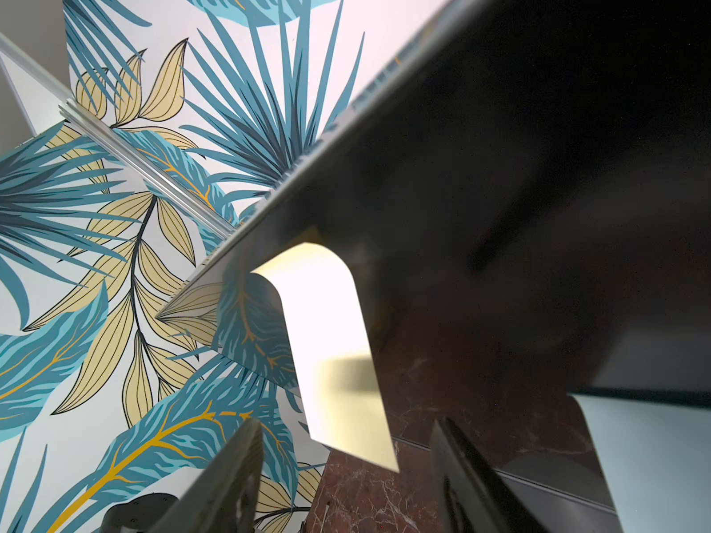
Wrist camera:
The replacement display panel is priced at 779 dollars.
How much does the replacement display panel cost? The replacement display panel costs 779 dollars.
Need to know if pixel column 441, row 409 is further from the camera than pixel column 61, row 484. No
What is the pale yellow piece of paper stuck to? The pale yellow paper is stuck to a dark, glossy panel.
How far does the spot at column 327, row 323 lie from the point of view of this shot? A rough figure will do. 0.11 meters
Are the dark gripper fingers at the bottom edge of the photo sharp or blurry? Somewhat blurry
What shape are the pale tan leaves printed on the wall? The tan leaves are long ovals that taper to pointed tips.
